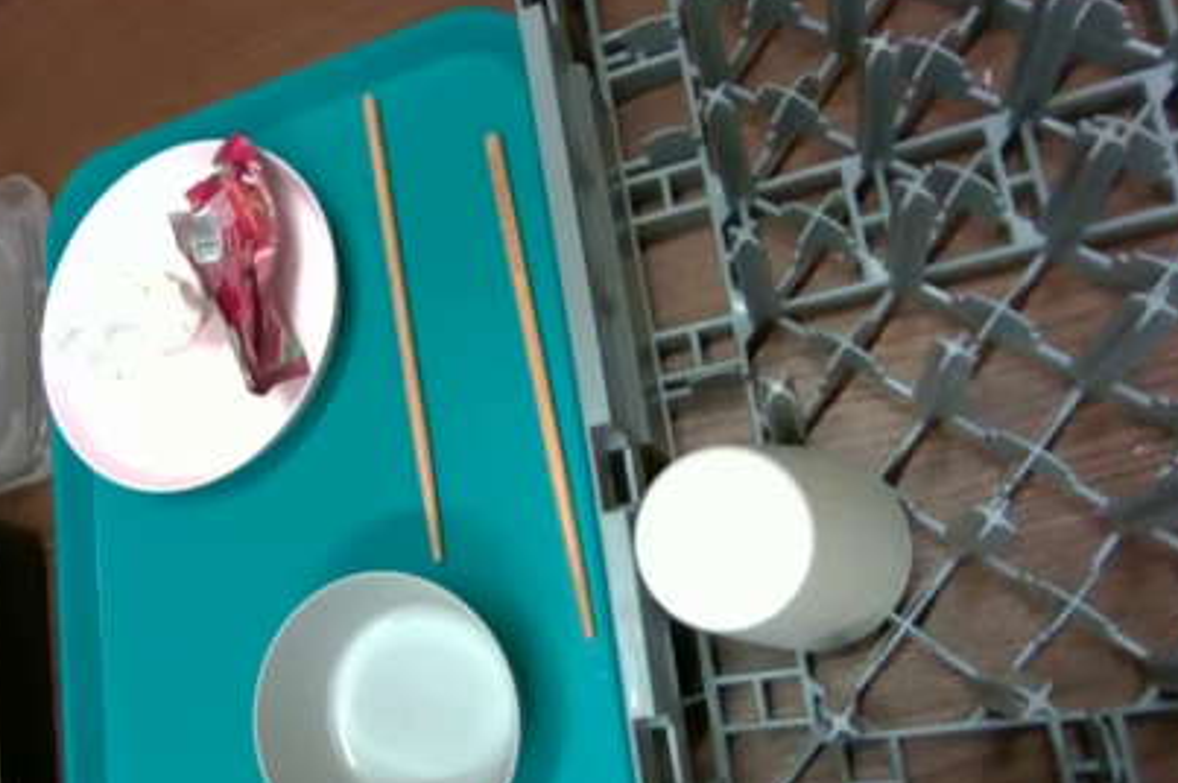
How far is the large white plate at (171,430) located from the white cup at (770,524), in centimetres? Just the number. 33.0
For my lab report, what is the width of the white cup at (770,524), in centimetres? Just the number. 5.9
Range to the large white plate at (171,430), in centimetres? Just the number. 49.7
